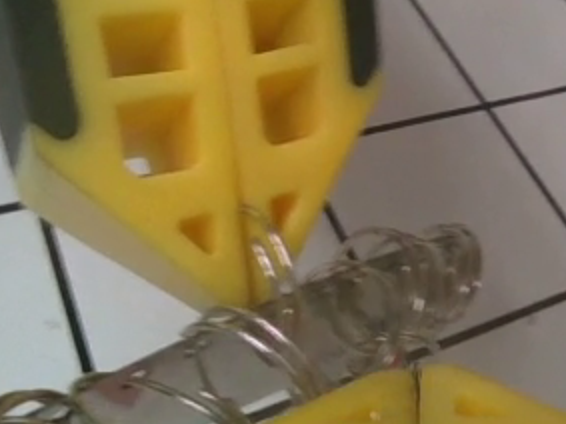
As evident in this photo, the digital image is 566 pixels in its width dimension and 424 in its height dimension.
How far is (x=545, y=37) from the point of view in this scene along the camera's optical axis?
407 mm

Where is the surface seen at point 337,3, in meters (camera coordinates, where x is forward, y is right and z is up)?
(0.114, 0.008, 0.031)

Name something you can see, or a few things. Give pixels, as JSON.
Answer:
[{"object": "ring coil", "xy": [365, 307]}]

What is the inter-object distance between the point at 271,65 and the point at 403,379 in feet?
0.16

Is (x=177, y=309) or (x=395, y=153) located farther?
(x=395, y=153)

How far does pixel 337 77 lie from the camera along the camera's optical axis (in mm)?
116

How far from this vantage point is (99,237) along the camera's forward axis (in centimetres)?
11.5

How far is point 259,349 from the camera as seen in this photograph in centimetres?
11.4

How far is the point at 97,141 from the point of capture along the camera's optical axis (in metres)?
0.10

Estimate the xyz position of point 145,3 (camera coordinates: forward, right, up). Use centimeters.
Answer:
(10.2, -1.7, 2.7)

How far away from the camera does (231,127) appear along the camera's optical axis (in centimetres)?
11.0

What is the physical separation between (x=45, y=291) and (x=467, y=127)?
0.19 meters

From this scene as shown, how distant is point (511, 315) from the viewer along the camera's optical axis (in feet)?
0.99

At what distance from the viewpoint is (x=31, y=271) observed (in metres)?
0.28

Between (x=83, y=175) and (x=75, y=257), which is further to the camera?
(x=75, y=257)

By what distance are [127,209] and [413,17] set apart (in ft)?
1.04

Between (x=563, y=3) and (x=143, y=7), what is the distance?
384 mm

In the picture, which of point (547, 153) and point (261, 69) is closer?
point (261, 69)
